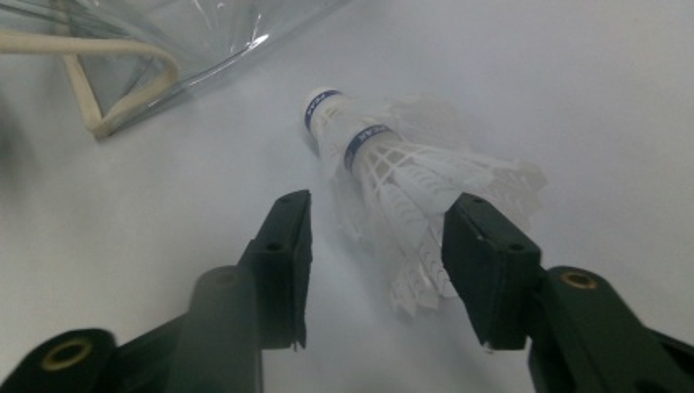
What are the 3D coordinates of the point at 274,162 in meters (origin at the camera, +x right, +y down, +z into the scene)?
(-0.038, -0.017, 0.186)

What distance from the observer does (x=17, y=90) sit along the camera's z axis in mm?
267

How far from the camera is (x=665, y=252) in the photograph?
129 millimetres

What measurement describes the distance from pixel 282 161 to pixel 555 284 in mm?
144

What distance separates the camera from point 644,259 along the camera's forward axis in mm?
129

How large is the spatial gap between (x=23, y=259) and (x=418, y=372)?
21.3cm

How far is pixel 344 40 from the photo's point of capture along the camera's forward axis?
21.9cm

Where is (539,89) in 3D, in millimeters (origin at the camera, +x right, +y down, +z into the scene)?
(94, -52, 173)

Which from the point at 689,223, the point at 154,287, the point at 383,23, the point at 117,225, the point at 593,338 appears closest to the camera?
the point at 593,338

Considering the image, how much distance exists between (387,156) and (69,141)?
226 mm

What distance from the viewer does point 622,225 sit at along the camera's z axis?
136mm

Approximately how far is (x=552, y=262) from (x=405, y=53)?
0.442ft

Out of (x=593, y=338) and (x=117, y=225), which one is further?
(x=117, y=225)

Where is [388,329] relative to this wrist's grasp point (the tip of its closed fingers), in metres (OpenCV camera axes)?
(0.007, 0.045, 0.024)

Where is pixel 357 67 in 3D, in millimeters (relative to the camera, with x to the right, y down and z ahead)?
(6, -74, 206)

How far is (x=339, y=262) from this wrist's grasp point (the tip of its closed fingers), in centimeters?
4.8

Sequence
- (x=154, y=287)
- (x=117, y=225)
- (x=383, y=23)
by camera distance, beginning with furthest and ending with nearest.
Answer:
(x=383, y=23), (x=117, y=225), (x=154, y=287)

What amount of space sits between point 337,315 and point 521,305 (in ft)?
0.280

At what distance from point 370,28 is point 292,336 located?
19.7 centimetres

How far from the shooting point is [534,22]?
7.61 inches

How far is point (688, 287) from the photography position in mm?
123

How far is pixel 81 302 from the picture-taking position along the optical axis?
171 mm

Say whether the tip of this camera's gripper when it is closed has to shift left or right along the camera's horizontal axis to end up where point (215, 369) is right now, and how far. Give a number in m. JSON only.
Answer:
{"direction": "left", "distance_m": 0.028}

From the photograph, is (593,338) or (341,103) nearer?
(593,338)

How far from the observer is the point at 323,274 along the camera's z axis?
152 millimetres

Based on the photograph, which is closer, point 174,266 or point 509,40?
point 174,266

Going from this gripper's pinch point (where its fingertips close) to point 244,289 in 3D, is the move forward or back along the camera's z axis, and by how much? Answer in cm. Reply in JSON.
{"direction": "back", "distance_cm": 4.6}
